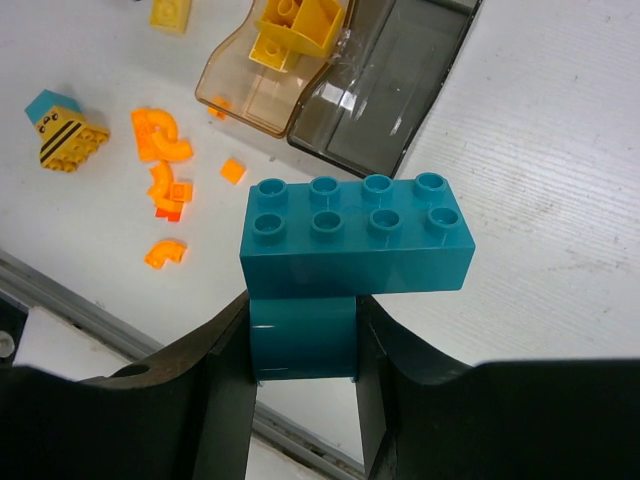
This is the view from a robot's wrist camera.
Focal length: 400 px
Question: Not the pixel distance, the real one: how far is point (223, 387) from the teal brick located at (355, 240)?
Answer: roughly 5.2 cm

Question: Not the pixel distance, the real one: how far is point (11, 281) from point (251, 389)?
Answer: roughly 44.5 cm

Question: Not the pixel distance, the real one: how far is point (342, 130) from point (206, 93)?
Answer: roughly 13.2 cm

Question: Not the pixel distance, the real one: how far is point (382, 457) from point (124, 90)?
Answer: roughly 41.3 cm

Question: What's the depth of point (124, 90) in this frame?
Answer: Depth: 38.0 cm.

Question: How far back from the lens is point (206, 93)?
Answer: It's about 35.8 cm away.

